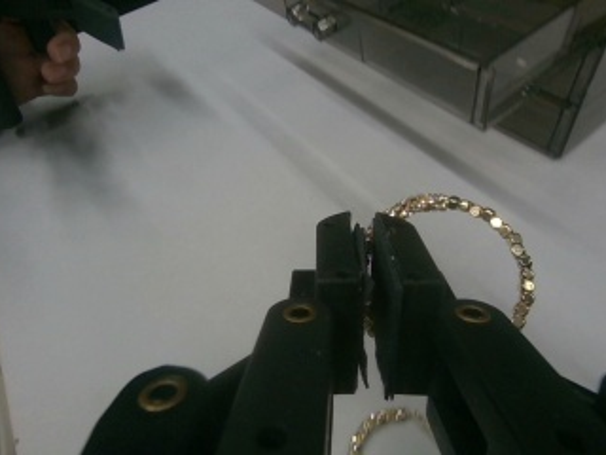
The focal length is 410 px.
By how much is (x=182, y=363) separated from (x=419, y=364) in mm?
160

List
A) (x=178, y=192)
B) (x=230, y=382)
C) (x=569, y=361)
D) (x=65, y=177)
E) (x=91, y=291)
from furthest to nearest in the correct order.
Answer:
(x=65, y=177)
(x=178, y=192)
(x=91, y=291)
(x=569, y=361)
(x=230, y=382)

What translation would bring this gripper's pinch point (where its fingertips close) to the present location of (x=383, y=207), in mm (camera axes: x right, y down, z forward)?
(34, -18, 131)

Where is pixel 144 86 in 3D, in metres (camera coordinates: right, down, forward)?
(-0.141, -0.127, 0.374)

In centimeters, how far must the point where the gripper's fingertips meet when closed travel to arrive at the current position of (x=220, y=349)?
12.3

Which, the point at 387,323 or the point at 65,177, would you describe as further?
the point at 65,177

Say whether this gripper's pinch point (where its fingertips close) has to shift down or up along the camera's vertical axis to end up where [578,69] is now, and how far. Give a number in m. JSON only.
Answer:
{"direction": "up", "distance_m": 0.085}

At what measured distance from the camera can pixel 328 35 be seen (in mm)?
217

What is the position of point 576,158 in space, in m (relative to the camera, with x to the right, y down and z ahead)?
(0.163, -0.041, 0.237)

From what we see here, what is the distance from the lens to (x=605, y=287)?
0.618ft

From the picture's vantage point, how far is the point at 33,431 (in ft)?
0.66

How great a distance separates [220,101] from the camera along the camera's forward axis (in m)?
0.34

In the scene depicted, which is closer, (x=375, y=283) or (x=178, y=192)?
(x=375, y=283)

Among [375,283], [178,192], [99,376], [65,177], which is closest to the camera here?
[375,283]

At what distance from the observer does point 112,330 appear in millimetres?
227

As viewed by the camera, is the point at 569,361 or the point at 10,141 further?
the point at 10,141

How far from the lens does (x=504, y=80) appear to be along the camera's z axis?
0.16 m

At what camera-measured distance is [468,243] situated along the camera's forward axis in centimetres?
21.7

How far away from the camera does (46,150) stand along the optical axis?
13.41 inches

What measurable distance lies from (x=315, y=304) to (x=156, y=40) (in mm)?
435

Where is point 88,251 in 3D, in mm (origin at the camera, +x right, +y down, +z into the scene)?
(-136, 15, 265)

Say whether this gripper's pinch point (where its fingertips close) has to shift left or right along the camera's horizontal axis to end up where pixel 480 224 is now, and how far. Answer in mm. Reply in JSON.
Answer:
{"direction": "right", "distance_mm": 84}

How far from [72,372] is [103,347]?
0.70 inches

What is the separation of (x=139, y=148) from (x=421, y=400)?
265 millimetres

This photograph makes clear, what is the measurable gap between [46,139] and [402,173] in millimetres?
295

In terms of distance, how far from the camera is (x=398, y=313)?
0.07 m

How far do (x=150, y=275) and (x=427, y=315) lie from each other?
0.672 feet
